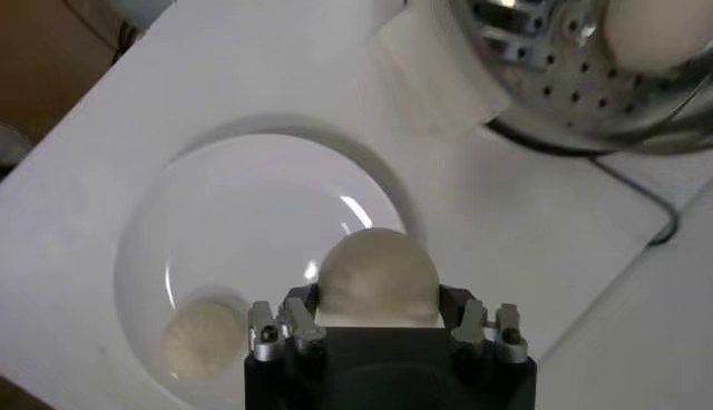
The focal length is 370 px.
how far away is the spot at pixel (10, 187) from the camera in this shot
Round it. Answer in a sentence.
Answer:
The camera sees the spot at pixel (10, 187) at a depth of 37 cm.
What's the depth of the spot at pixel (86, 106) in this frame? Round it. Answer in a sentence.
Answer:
Looking through the camera, the spot at pixel (86, 106) is about 37 cm away.
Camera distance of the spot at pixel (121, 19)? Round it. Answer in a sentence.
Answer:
The distance between the camera and the spot at pixel (121, 19) comes out to 95 cm.
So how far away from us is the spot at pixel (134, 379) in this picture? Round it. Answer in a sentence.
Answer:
The z-distance from the camera to the spot at pixel (134, 379) is 41 cm.
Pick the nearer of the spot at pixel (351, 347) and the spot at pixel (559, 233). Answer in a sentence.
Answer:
Of the spot at pixel (559, 233) and the spot at pixel (351, 347), the one nearer the lens is the spot at pixel (351, 347).
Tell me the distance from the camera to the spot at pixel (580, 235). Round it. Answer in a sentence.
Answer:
In this image, the depth of the spot at pixel (580, 235) is roughly 48 cm.
